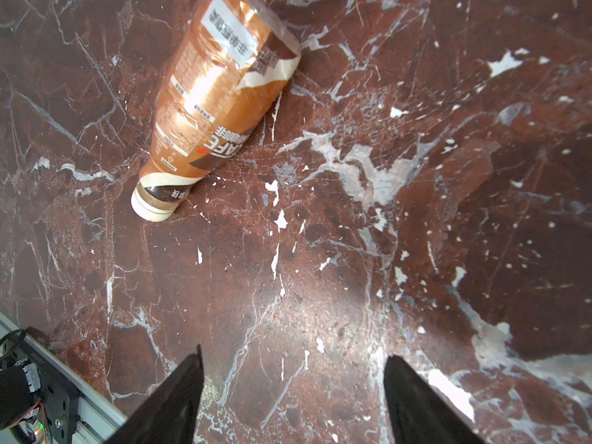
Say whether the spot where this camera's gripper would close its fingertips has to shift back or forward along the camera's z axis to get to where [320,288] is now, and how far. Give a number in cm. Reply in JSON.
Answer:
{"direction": "forward", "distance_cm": 7.1}

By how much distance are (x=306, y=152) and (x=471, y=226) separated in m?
0.102

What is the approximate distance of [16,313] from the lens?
0.373 m

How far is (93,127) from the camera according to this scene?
0.274 metres

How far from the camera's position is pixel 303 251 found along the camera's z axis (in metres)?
0.169

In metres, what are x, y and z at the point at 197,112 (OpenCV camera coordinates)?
(-0.055, -0.057, 0.138)

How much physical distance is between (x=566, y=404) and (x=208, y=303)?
0.216 m

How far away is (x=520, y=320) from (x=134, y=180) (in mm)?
308

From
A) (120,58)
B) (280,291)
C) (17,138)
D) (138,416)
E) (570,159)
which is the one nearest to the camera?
(138,416)

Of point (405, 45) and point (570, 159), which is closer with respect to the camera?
point (570, 159)

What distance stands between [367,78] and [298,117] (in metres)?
0.047

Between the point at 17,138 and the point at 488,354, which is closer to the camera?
the point at 488,354

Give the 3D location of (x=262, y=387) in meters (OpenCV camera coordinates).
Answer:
(-0.025, 0.115, 0.185)

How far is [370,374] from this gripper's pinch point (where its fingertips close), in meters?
0.083

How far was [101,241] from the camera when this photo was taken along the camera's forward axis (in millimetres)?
271

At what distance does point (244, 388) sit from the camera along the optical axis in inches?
7.55

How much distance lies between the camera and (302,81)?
16.8cm

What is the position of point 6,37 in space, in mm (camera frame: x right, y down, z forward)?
(-442, -265, 372)

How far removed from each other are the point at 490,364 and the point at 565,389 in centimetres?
2.8

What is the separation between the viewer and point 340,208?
0.159 meters

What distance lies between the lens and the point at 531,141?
120mm

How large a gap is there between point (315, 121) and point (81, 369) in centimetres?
37.9

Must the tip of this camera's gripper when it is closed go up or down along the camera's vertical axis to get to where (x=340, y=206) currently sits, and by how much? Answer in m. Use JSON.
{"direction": "up", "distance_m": 0.060}

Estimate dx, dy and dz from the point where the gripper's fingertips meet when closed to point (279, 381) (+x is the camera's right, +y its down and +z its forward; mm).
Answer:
(-9, 56, 85)

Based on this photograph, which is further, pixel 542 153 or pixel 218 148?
pixel 218 148

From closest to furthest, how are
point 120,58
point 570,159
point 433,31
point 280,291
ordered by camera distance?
point 570,159, point 433,31, point 280,291, point 120,58

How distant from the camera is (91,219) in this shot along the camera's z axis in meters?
0.280
